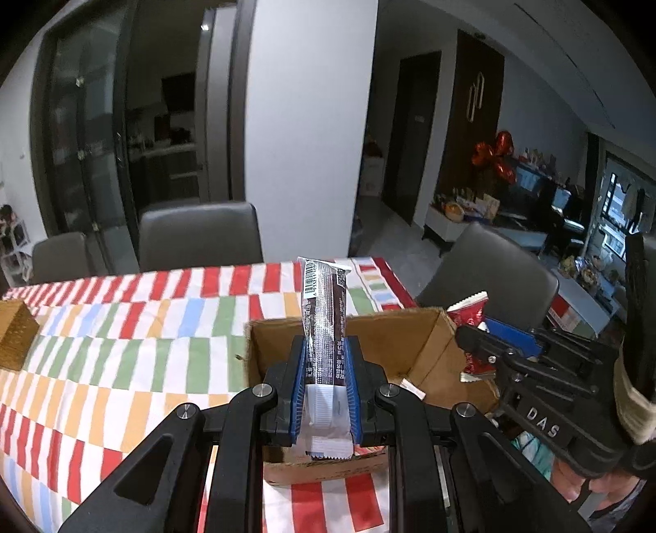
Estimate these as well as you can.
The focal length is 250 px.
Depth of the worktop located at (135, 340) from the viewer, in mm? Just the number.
361
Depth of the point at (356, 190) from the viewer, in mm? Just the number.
1321
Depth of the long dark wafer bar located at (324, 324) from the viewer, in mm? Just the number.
119
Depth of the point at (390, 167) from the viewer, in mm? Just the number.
3074
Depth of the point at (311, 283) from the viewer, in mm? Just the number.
131
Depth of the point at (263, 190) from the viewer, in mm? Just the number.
1207
